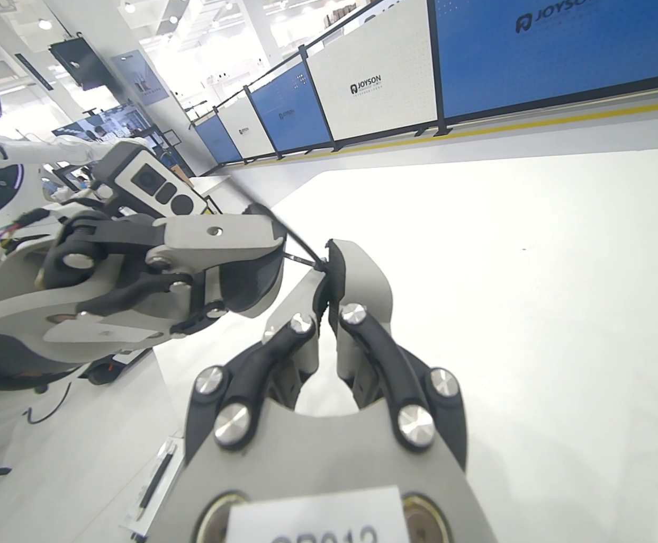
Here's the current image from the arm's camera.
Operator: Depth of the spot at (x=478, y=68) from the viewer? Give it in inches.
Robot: about 66.1 inches
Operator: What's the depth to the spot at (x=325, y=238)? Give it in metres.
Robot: about 0.427 metres
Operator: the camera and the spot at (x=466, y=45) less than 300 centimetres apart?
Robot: yes
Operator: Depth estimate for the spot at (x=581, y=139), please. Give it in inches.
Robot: about 52.4 inches
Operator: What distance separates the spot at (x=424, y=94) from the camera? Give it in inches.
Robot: about 78.6 inches
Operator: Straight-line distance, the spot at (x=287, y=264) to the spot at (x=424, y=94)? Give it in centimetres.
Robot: about 239.3 centimetres
